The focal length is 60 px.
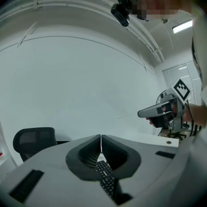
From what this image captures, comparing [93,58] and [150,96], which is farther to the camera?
[150,96]

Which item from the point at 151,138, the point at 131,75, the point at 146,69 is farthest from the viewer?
the point at 146,69

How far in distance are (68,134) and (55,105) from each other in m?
0.267

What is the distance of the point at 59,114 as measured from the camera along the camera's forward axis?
425 mm

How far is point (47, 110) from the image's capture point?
37.5 centimetres

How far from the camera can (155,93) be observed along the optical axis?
4.668 ft

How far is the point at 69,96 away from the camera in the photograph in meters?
0.471

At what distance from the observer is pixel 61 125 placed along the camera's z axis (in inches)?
16.51

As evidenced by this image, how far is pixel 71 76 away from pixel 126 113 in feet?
2.481

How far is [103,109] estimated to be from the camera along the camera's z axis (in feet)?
2.038

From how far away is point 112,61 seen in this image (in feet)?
2.454

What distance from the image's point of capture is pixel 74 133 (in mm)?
465

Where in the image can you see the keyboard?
(108, 181)

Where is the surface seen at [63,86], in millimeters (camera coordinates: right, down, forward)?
(-339, -145, 453)

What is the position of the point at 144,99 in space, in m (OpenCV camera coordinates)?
(0.757, -0.072, 1.027)

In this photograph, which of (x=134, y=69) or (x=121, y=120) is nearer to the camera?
(x=121, y=120)

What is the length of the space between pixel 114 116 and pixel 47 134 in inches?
24.25

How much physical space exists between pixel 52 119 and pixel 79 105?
0.252m
